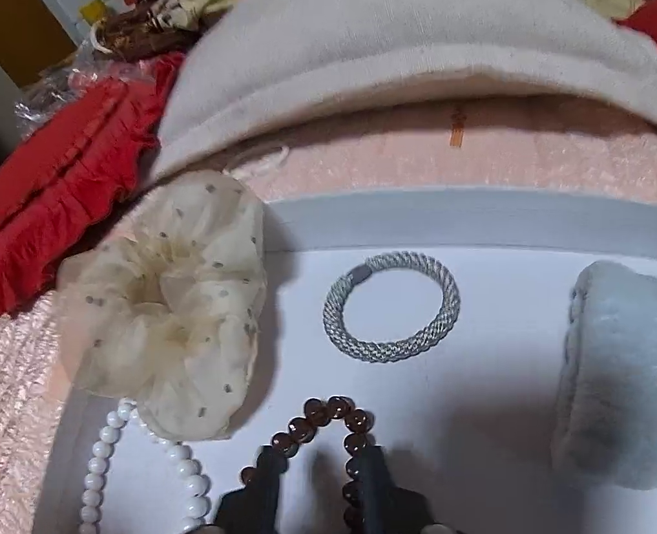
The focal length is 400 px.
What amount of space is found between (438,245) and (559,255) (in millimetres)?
60

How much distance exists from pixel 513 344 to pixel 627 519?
8.5 cm

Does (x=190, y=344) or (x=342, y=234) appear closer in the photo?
(x=190, y=344)

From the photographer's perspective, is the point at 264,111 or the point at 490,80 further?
the point at 264,111

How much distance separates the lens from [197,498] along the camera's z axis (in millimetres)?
143

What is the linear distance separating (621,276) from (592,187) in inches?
3.85

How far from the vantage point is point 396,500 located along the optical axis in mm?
84

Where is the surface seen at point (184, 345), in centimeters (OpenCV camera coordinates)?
(-6.3, 3.3, 16.4)

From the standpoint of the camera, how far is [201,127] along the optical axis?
270mm

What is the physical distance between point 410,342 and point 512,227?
0.240 feet

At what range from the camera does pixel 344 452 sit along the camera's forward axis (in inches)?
5.45

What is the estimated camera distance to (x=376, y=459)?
0.343ft

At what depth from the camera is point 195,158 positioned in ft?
0.914

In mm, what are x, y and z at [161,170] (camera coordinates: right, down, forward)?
(-124, -79, 282)

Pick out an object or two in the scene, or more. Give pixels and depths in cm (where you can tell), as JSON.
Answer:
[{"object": "silver bangle", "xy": [391, 307]}, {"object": "fluffy pale clip", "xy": [627, 391], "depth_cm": 9.1}, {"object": "white tray", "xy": [504, 210], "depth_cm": 16.6}, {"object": "brown bead bracelet", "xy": [343, 481]}, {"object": "white pearl bracelet", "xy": [104, 462]}, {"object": "cream scrunchie", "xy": [168, 313], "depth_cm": 17.3}]

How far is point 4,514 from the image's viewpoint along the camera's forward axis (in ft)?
0.546

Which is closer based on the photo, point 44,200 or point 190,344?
point 190,344

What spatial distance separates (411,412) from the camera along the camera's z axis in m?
0.142
